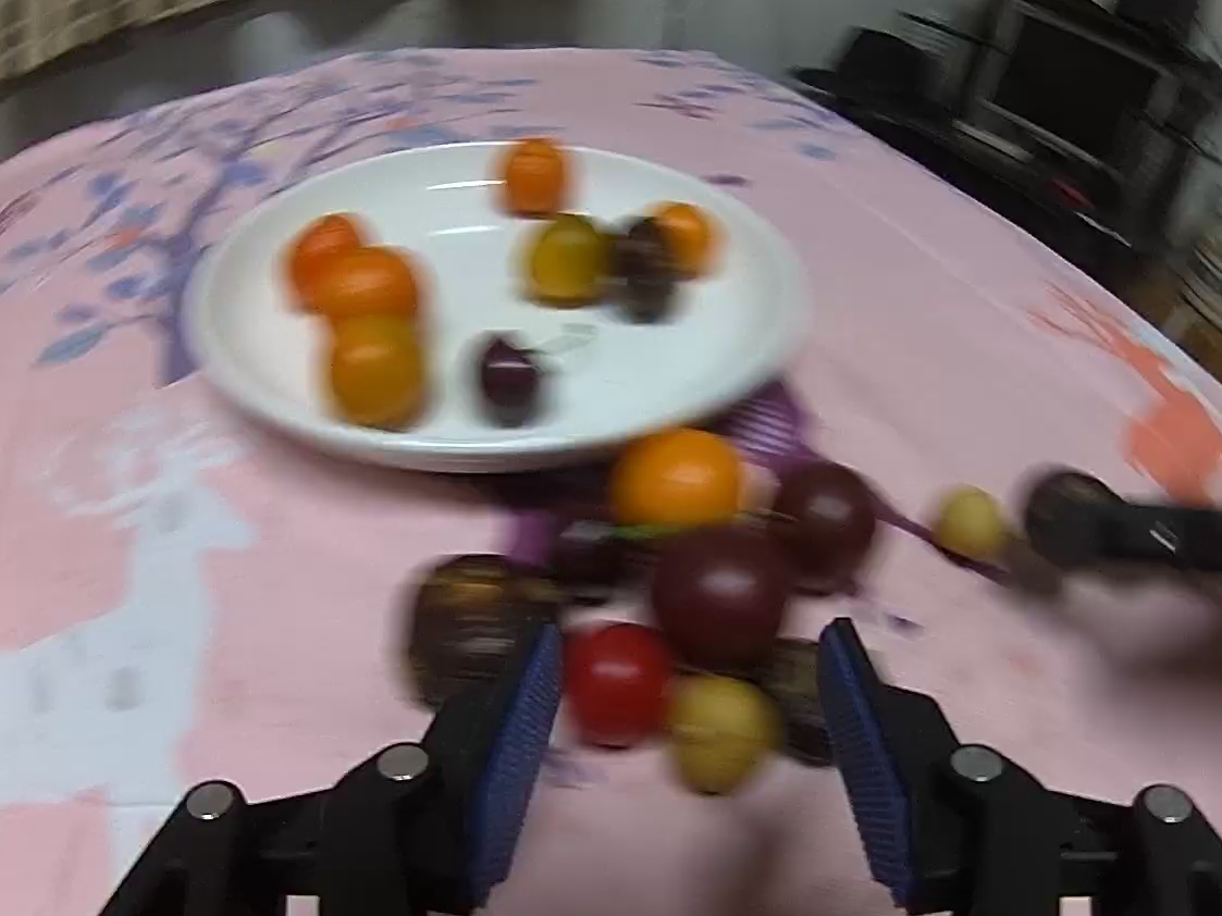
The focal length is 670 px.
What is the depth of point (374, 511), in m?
0.193
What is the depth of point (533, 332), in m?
0.265
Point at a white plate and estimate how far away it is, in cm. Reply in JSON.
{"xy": [729, 332], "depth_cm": 28.2}
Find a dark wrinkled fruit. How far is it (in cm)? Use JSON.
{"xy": [826, 508], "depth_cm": 18.8}
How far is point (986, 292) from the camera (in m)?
0.376
